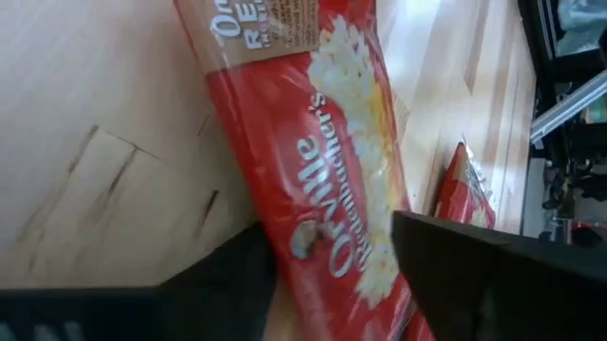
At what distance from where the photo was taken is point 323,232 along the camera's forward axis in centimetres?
10.0

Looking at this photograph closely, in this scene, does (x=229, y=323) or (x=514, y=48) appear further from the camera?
(x=514, y=48)

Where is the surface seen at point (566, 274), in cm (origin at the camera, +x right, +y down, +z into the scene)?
(3.2, 1.2, 3.7)

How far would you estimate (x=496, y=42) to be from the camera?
0.327 metres

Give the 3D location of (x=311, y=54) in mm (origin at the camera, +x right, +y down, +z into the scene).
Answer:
(2, -37, 94)

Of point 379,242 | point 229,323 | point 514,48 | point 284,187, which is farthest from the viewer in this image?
point 514,48

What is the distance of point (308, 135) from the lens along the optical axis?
94mm

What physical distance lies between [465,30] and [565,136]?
481 millimetres

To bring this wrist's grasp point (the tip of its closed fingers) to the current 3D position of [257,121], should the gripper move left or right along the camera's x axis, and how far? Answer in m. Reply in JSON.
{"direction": "left", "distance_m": 0.023}

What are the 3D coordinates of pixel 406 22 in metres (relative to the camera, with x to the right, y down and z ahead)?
(0.059, -0.090, 0.180)

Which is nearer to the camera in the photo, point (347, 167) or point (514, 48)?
point (347, 167)

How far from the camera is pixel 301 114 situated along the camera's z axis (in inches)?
3.61

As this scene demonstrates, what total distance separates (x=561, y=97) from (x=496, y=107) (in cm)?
28.2

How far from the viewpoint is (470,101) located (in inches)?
10.53

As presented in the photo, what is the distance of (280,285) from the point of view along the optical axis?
0.108 m

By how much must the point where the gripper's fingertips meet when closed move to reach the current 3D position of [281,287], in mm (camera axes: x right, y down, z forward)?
(-19, 22, 0)

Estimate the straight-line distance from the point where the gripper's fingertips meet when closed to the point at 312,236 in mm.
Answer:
15

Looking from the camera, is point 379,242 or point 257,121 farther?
point 379,242

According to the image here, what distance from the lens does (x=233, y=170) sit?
105 mm

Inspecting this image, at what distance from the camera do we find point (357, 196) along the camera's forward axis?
11.2cm

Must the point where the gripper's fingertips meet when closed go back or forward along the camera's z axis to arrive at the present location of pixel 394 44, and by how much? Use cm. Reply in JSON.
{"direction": "forward", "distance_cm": 6.2}

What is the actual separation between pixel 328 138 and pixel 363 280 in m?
0.056

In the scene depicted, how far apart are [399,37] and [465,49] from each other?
11.6 cm

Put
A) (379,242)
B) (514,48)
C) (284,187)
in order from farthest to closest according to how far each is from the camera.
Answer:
(514,48)
(379,242)
(284,187)

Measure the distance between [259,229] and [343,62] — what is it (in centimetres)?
6.3

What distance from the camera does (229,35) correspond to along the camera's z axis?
0.077 meters
